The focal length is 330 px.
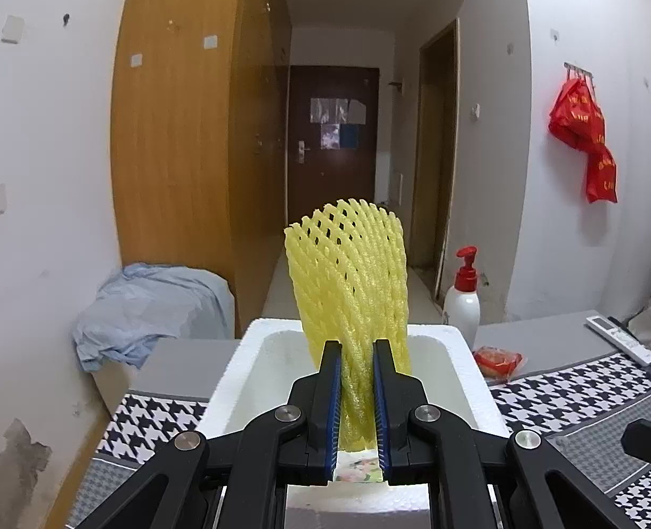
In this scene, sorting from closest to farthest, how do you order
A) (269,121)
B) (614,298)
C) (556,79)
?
1. (556,79)
2. (614,298)
3. (269,121)

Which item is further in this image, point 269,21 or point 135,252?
point 269,21

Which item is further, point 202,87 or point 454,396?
point 202,87

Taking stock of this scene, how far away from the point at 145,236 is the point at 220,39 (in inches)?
36.10

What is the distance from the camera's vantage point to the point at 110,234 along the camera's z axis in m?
1.26

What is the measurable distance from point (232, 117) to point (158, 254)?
0.69 m

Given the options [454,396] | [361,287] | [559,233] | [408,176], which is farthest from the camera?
[408,176]

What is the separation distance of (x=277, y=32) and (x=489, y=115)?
5.961 ft

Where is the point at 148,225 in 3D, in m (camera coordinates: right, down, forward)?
(-0.801, -0.175, 1.322)

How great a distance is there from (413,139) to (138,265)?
2458mm

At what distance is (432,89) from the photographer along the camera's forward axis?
93.72 inches

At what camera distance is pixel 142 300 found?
114.3cm

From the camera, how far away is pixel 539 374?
40.8 centimetres

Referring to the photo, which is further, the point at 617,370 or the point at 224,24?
the point at 224,24

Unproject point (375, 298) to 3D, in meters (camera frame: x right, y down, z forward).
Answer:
(0.020, 0.013, 0.130)

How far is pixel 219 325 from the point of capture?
50.29 inches

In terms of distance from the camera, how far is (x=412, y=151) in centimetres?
280.2

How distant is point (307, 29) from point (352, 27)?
53.4 centimetres

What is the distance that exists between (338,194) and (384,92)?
4.411ft

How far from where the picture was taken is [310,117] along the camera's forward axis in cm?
349.6

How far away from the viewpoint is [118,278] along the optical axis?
1275 millimetres

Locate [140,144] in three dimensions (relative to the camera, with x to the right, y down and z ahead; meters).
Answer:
(-0.815, -0.513, 1.195)

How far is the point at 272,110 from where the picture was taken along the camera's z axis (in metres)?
2.37
